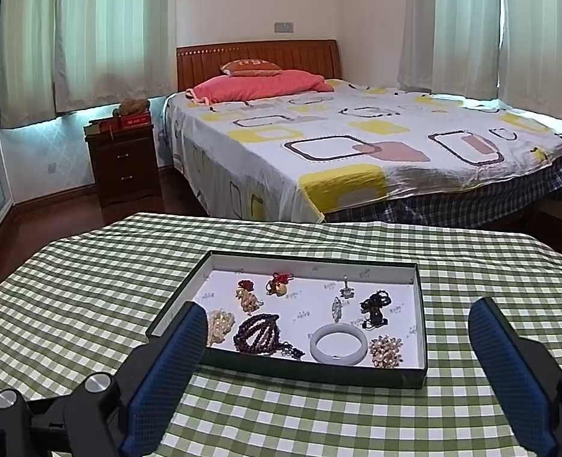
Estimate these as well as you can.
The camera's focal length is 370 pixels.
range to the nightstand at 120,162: 2227 millimetres
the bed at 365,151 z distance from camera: 963 millimetres
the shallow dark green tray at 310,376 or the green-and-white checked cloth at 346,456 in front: the green-and-white checked cloth
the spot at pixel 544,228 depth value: 1546 millimetres
